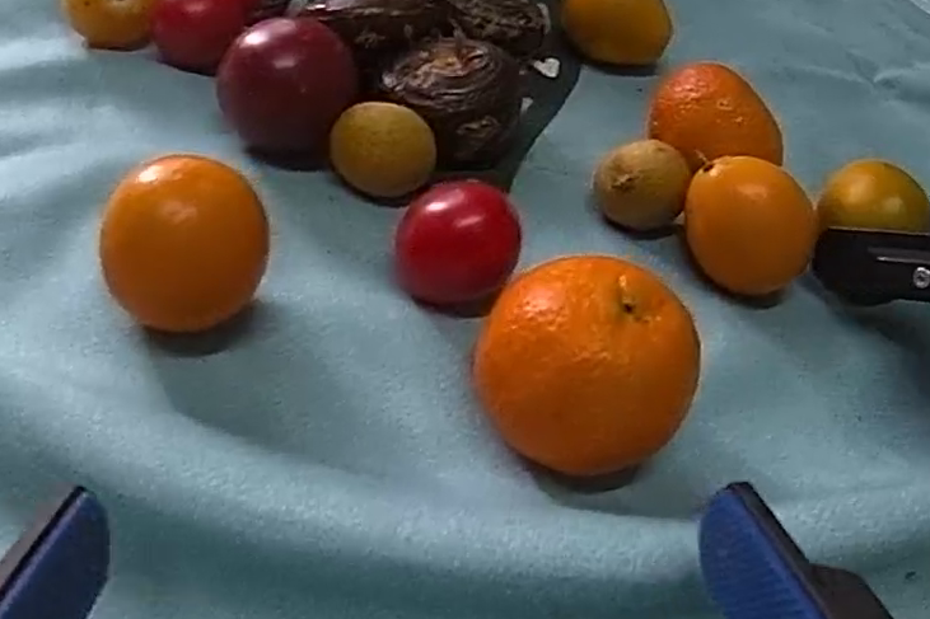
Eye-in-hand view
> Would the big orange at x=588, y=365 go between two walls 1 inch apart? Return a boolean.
false
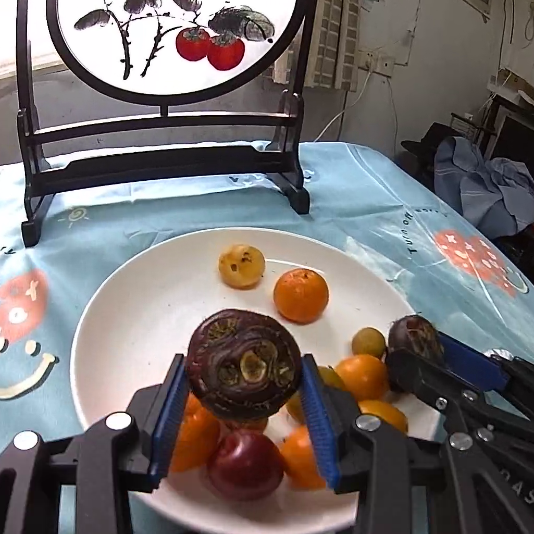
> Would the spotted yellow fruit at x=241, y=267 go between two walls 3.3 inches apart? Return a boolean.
true
